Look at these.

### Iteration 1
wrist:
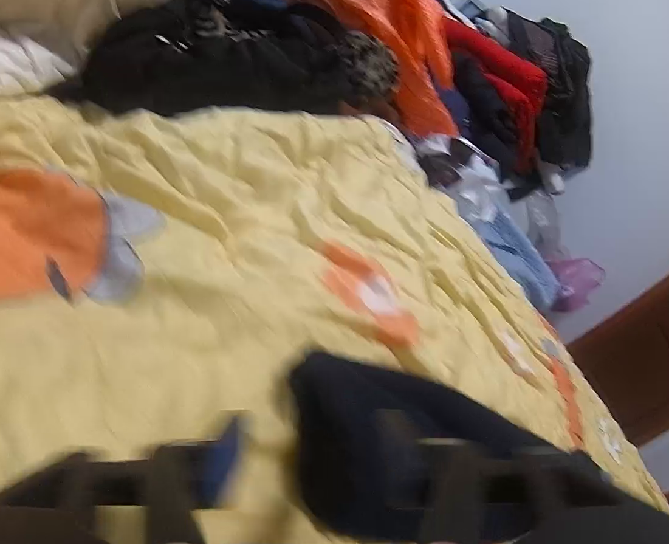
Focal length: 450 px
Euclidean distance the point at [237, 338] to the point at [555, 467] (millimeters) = 168
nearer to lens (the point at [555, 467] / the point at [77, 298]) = point at [555, 467]
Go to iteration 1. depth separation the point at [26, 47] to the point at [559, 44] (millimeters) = 1308
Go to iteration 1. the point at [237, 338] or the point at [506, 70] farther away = point at [506, 70]

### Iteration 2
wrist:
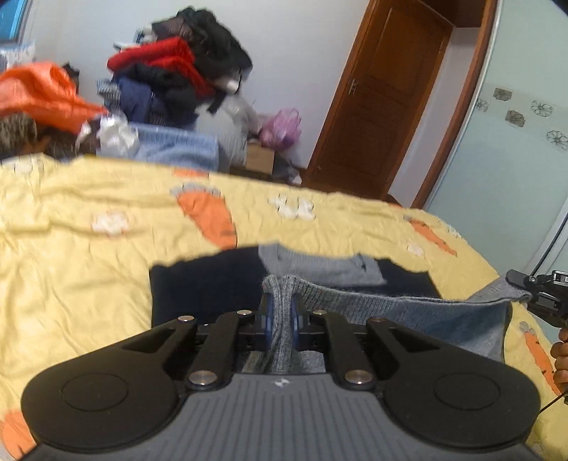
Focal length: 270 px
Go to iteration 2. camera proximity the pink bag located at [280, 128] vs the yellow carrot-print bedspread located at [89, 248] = yellow carrot-print bedspread
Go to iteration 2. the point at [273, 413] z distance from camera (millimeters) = 47
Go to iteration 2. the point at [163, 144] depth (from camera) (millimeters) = 669
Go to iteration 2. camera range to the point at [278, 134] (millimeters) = 1854
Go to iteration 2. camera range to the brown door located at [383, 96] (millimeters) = 2017
